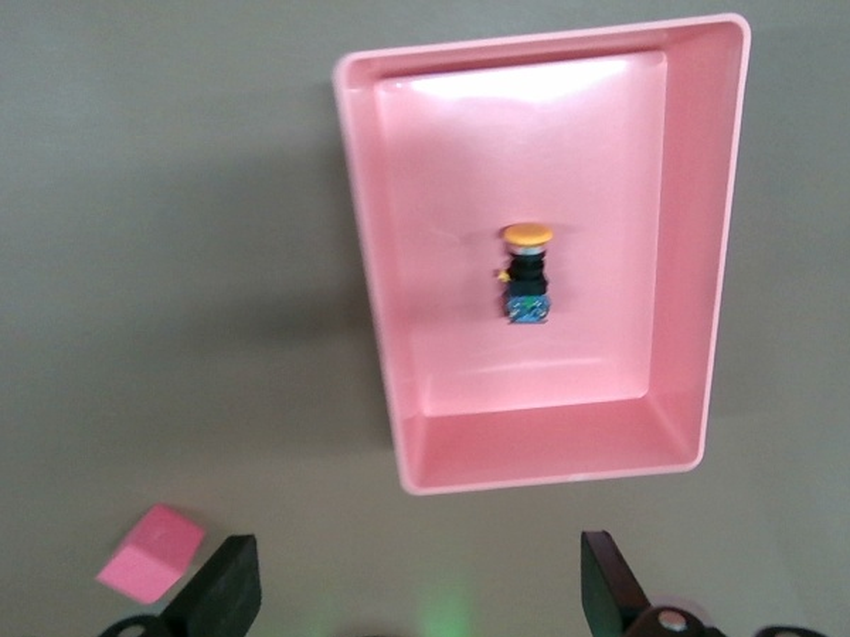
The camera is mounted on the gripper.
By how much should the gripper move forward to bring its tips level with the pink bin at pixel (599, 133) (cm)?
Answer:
28 cm
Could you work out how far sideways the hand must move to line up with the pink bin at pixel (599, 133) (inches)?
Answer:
5 in to the right
